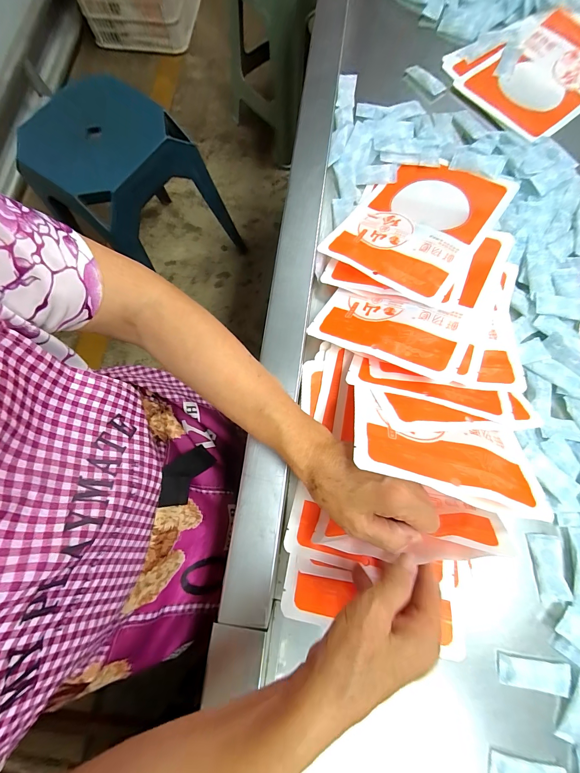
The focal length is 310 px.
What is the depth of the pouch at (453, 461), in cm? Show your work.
Edges: (352, 443), (549, 504)
True size ≈ 18.5 cm
Size in the image = √((549 - 352)² + (504 - 443)²) = 206 px
Depth = focal length · true size / size in the image = 310 · 18.5 / 206 = 27.8 cm
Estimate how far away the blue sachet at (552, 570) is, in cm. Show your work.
Edges: (541, 533), (556, 603)
True size ≈ 7.7 cm
Size in the image = √((556 - 541)² + (603 - 533)²) = 72 px
Depth = focal length · true size / size in the image = 310 · 7.7 / 72 = 33.2 cm
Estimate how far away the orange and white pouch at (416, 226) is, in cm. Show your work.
Edges: (459, 169), (387, 287)
True size ≈ 18.4 cm
Size in the image = √((459 - 387)² + (287 - 169)²) = 138 px
Depth = focal length · true size / size in the image = 310 · 18.4 / 138 = 41.3 cm
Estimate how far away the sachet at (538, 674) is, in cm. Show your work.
Edges: (496, 668), (571, 681)
True size ≈ 7.8 cm
Size in the image = √((571 - 496)² + (681 - 668)²) = 76 px
Depth = focal length · true size / size in the image = 310 · 7.8 / 76 = 31.8 cm
